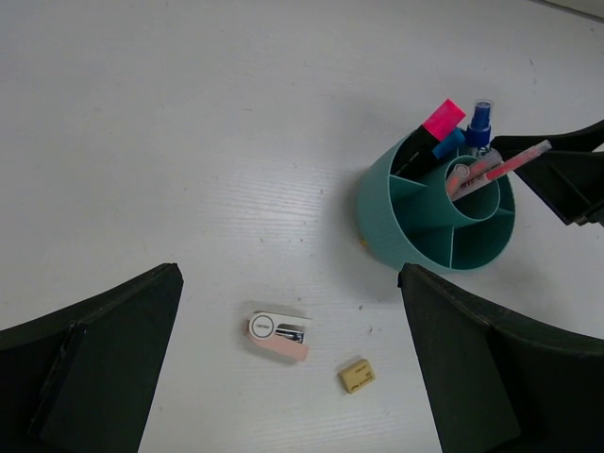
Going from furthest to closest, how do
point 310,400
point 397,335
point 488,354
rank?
point 397,335 > point 310,400 > point 488,354

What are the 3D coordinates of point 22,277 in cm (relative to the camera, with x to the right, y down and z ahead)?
(-24.5, 4.0, 31.7)

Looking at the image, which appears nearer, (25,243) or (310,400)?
(25,243)

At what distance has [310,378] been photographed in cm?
37.4

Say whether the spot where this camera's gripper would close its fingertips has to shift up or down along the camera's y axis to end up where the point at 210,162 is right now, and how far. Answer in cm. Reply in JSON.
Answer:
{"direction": "up", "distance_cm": 8.8}

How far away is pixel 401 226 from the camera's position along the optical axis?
0.40 meters

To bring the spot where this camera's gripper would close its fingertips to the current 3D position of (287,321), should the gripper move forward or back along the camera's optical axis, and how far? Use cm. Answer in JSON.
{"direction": "forward", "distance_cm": 20.3}

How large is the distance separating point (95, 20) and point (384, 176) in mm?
338

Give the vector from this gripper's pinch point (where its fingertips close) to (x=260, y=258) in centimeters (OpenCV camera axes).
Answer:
(-3.9, 1.1, 23.3)

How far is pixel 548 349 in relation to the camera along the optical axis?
62 millimetres

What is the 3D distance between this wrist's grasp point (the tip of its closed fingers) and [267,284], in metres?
0.23

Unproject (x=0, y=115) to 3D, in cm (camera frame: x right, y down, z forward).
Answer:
(-28.0, -10.7, 33.6)

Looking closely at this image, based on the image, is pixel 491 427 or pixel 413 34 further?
pixel 413 34

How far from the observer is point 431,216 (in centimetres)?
35.5

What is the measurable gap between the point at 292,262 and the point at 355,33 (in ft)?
1.02

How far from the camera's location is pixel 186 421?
13.12 inches

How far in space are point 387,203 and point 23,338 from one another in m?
0.30

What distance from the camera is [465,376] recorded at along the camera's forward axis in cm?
9.1

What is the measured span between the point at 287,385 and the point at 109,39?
39.9 centimetres

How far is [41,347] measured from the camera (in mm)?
73

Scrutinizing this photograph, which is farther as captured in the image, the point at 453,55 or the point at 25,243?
the point at 453,55

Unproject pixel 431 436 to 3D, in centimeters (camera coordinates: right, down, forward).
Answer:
(13.9, 22.4, 40.0)

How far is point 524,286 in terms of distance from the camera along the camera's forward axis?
0.48 meters

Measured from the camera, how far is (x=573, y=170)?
316 millimetres

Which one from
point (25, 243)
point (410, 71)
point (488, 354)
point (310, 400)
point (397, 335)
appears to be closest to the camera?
point (488, 354)

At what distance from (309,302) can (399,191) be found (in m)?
0.15

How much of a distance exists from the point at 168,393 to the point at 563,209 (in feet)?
1.29
